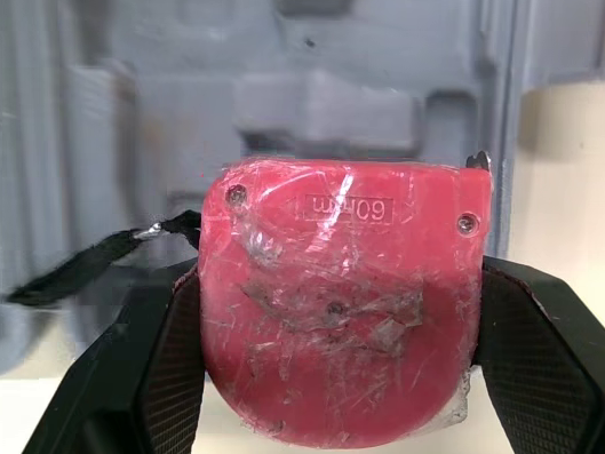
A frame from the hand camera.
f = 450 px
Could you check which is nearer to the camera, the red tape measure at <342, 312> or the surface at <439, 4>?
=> The red tape measure at <342, 312>.
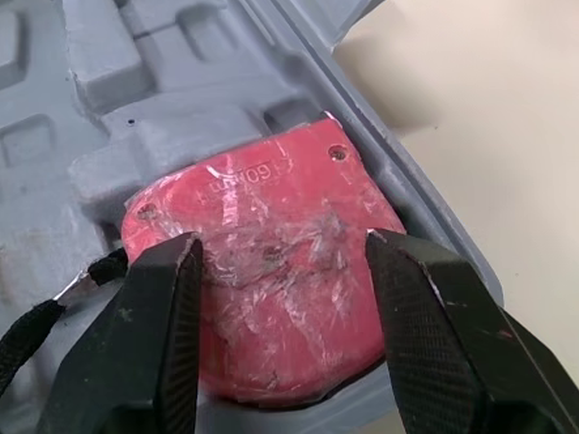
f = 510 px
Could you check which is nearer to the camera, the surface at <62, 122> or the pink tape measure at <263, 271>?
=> The pink tape measure at <263, 271>.
